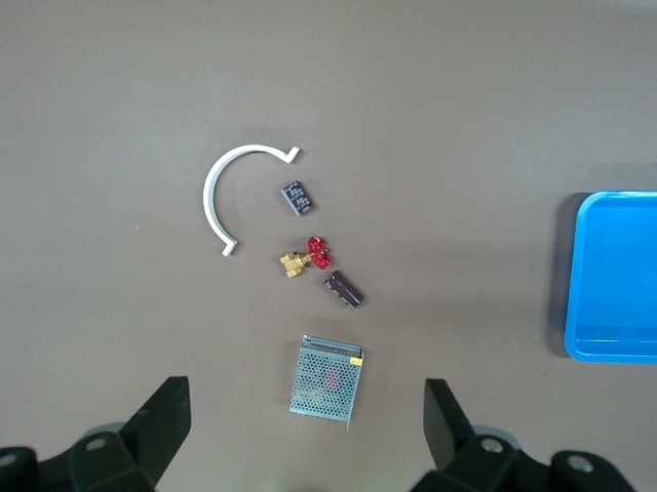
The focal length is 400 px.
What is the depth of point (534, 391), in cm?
65.3
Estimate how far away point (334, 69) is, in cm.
59.3
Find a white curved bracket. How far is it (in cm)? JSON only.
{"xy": [210, 181], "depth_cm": 60.2}
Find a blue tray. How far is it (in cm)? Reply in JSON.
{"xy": [612, 297], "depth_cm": 62.4}
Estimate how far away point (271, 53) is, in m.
0.592
